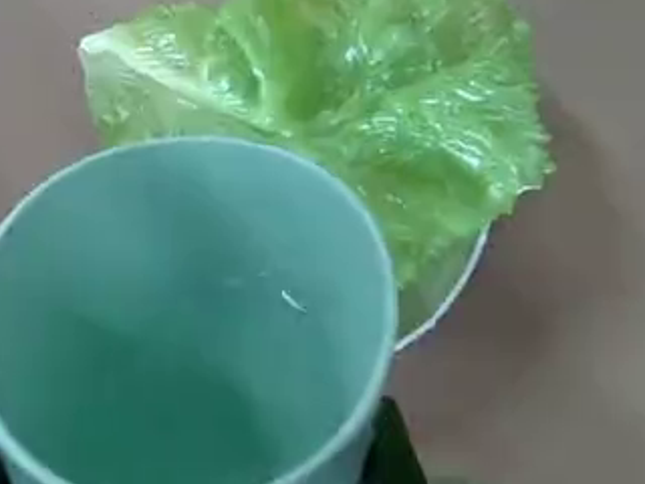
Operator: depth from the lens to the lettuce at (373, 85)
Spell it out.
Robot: Twenty-five centimetres.
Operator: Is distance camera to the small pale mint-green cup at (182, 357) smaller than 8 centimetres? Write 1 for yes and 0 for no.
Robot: 0
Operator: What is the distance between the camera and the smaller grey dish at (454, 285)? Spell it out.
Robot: Twenty-three centimetres.
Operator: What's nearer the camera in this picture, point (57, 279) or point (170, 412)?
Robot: Point (57, 279).
